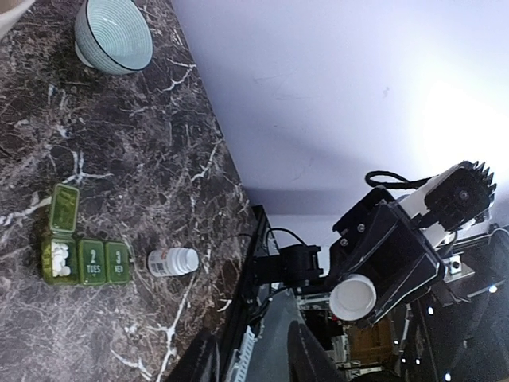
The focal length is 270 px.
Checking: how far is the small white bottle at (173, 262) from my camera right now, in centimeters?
about 29.1 centimeters
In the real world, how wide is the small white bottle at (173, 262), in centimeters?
about 3.2 centimeters
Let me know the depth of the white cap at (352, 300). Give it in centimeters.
about 15.5 centimeters
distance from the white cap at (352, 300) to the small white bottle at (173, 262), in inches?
about 7.9 inches
